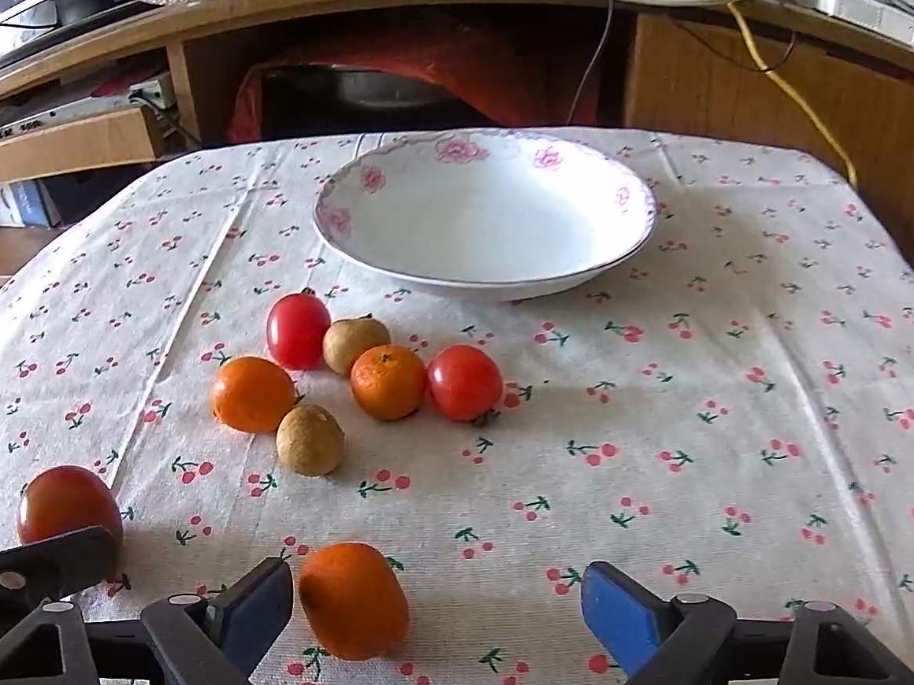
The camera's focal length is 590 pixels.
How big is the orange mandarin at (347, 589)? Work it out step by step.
Physical size ≈ 3.6 cm
Edge pixels: (328, 544), (378, 658)
Size in pixels = sqrt((378 - 328)^2 + (658 - 544)^2) = 124 px
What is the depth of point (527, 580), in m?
0.186
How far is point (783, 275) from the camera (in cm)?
28.7
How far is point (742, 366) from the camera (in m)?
0.243
